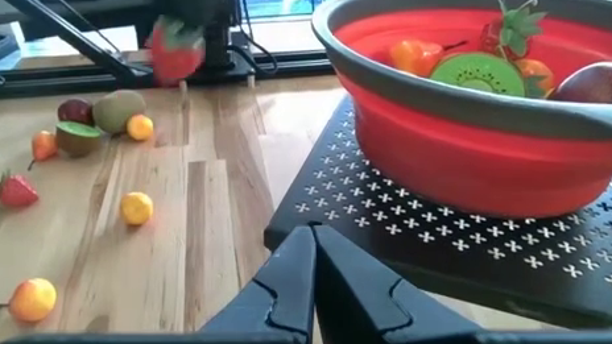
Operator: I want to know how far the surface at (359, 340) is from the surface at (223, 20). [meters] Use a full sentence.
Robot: In the real scene, the surface at (359, 340) and the surface at (223, 20) are separated by 0.646 meters, point to point.
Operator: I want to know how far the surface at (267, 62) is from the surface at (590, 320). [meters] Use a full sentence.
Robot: In the real scene, the surface at (267, 62) and the surface at (590, 320) are separated by 0.617 meters, point to point.
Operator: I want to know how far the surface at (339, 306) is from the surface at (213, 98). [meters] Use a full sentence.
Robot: In the real scene, the surface at (339, 306) and the surface at (213, 98) are separated by 0.596 meters, point to point.
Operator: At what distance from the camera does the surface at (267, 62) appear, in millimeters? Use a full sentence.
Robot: The distance from the camera to the surface at (267, 62) is 718 millimeters.
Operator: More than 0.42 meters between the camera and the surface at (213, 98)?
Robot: yes
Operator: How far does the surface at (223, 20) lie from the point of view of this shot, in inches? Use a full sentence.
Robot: From the lens, the surface at (223, 20) is about 25.3 inches away.
